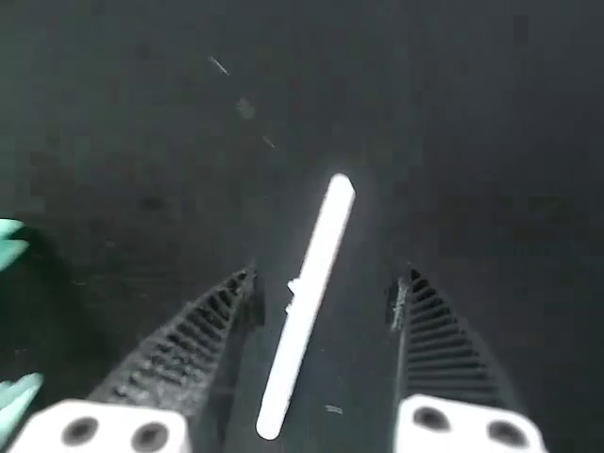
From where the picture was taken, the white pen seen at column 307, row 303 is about 23.1 centimetres away.
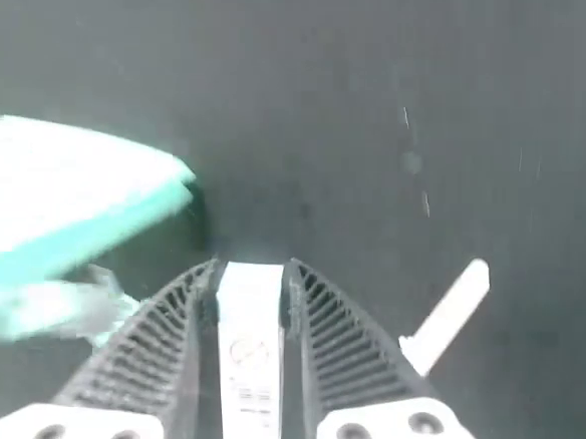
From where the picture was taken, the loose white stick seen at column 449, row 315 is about 27.4 centimetres away.
